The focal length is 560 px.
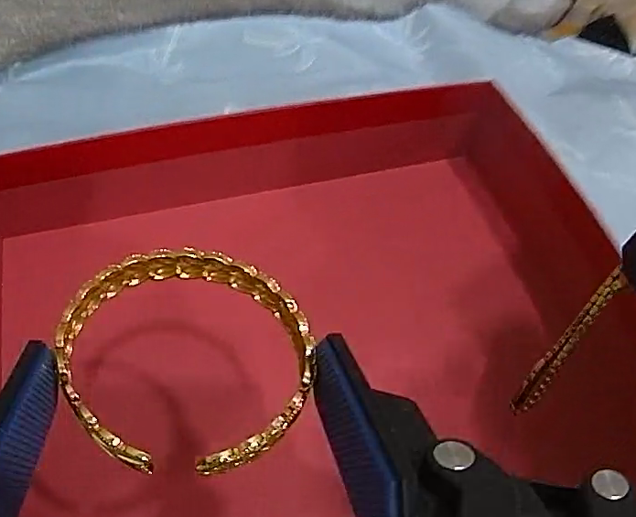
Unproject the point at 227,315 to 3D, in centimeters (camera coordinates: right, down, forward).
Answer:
(-3.5, 2.2, 21.9)

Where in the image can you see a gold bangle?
(183,267)

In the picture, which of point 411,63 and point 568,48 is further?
point 568,48

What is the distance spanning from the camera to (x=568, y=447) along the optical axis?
0.20 meters

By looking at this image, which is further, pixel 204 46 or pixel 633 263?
pixel 204 46

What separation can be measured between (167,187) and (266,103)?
91 millimetres

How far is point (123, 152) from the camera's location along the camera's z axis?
8.37 inches

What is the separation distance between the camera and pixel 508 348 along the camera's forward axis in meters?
0.23

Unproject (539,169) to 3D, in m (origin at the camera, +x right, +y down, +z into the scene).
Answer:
(0.100, -0.036, 0.235)

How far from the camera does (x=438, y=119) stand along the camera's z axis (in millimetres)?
260

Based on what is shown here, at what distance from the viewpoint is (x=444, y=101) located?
25.3 cm

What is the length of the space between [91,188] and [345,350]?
15.3cm

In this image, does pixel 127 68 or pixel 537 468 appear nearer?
pixel 537 468

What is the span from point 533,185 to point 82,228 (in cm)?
20.3

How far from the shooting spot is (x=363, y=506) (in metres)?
0.09

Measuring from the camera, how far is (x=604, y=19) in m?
0.39

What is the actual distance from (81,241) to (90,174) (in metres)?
0.03

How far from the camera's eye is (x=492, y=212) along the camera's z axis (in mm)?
269
